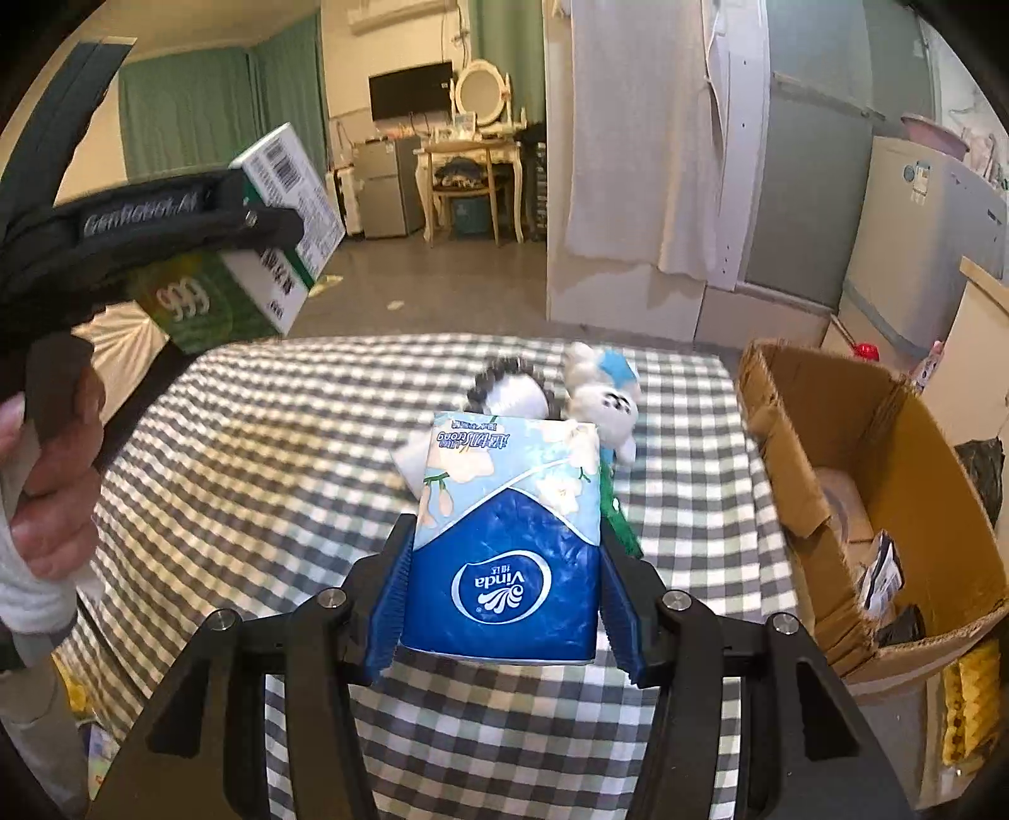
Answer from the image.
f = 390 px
In the real world, how wide is the blue Vinda tissue pack at column 506, row 542? 4.9 cm
For the log: distance between the blue Vinda tissue pack at column 506, row 542 and the cardboard box at column 818, row 408? 37.3 cm
